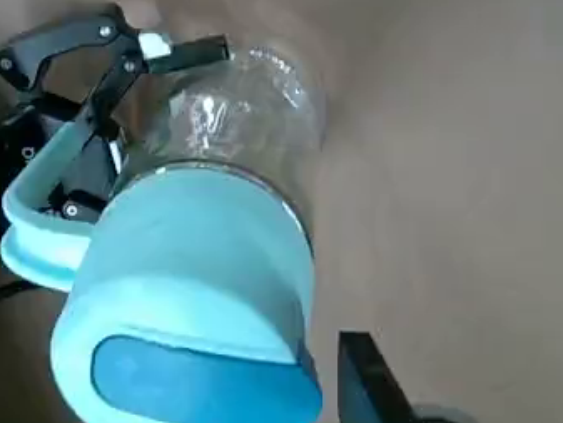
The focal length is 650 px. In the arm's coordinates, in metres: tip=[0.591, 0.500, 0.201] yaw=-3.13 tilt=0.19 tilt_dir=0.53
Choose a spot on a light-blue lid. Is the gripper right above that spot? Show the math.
Light-blue lid: pixel (187, 288)
Where the gripper would land: (162, 343)
Error right in the picture ≈ 0.008 m
Error up in the picture ≈ 0.021 m
Picture right, in the arm's axes = (cos(yaw), sin(yaw)) = (cos(-3.13), sin(-3.13)) = (-1.000, -0.012)
Picture up, in the arm's axes = (-sin(yaw), cos(yaw)) = (0.012, -1.000)
Move = error right × picture right + error up × picture up = 0.008 × (-1.000, -0.012) + 0.021 × (0.012, -1.000) = (-0.008, -0.021) m
New position = tip + move = (0.591, 0.500) + (-0.008, -0.021) = (0.583, 0.479) m
Distance to move = √((-0.008)² + (-0.021)²) = 0.022 m
Lined up (within 0.02 m)? 0.022 ≥ 0.02, so no
